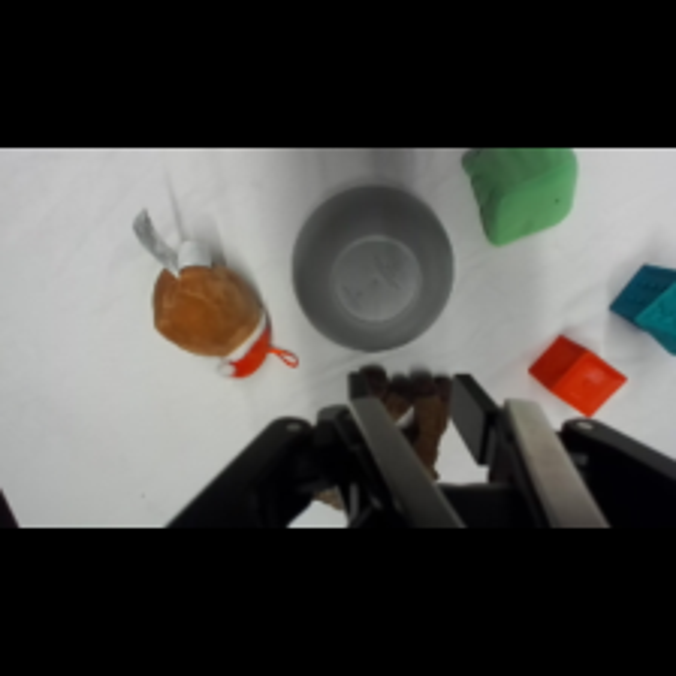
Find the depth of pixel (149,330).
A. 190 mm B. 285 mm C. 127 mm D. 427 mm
D

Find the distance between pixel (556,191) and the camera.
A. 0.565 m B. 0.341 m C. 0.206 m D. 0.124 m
B

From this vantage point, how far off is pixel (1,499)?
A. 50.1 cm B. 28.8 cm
A

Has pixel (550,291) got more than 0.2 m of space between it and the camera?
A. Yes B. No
A

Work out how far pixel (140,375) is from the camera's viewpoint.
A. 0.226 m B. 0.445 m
B

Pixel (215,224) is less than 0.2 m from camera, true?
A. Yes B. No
B

